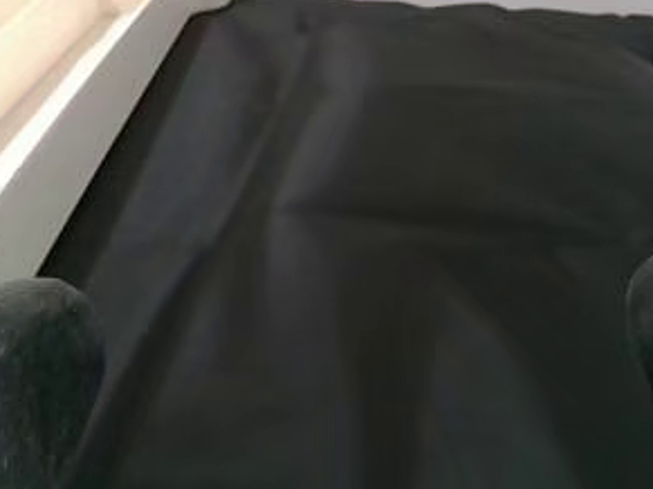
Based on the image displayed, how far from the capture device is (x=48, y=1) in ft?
1.34

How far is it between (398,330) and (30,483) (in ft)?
0.62

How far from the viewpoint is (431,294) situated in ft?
0.92

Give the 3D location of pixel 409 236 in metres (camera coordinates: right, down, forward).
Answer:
(0.028, -0.003, 0.311)

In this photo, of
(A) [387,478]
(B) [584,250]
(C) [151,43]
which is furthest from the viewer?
(C) [151,43]

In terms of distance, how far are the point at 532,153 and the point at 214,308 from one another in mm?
172

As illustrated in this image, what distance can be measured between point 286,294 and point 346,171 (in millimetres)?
90

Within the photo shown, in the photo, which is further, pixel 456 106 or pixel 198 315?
pixel 456 106

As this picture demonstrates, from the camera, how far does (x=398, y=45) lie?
496mm

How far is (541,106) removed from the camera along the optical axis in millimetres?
425

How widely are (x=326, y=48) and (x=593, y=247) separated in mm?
224

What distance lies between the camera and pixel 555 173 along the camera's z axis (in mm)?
362

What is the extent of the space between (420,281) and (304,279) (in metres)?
0.04

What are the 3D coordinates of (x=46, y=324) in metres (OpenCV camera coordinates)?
(-0.027, 0.008, 0.086)

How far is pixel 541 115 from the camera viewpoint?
0.42m

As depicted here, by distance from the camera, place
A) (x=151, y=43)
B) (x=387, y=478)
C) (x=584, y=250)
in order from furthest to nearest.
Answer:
(x=151, y=43) → (x=584, y=250) → (x=387, y=478)

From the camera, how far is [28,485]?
80mm

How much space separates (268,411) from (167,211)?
11.1cm

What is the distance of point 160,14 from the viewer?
0.44 m

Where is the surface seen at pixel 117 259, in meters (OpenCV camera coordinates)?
(-0.068, 0.004, 0.291)

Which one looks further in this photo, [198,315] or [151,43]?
[151,43]

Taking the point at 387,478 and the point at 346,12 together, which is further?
the point at 346,12

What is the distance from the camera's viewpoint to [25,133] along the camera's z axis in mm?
278
